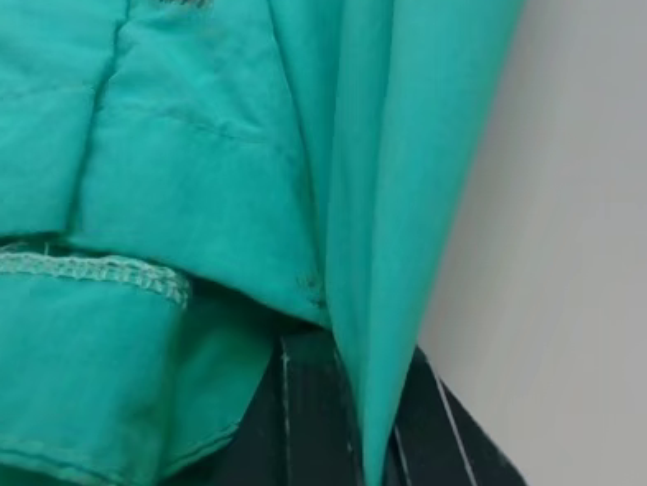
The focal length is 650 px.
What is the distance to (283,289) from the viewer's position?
0.275ft

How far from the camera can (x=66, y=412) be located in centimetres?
6.9

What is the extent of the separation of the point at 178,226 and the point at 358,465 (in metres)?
0.040

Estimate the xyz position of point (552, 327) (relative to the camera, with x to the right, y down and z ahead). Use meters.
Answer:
(0.035, 0.013, 0.101)

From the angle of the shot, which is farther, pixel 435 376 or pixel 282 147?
pixel 282 147

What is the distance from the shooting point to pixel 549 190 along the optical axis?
0.110 metres

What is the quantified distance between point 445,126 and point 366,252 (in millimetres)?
17

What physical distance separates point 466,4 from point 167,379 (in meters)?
0.058

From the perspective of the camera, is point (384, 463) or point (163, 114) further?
point (163, 114)

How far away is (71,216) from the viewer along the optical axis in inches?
3.29

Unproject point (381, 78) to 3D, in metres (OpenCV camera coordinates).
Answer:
(0.007, -0.021, 0.087)

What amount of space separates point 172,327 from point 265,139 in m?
0.033

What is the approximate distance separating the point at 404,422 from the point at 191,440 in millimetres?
29

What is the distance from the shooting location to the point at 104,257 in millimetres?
81

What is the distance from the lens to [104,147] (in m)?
0.090

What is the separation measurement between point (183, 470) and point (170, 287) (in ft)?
0.076

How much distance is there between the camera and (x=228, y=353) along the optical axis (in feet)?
0.278

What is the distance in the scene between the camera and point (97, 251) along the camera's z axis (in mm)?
81

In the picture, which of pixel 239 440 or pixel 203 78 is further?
pixel 203 78

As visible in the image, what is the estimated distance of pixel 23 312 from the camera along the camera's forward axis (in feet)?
0.242

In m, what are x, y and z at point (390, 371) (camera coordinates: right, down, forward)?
(0.007, 0.014, 0.068)
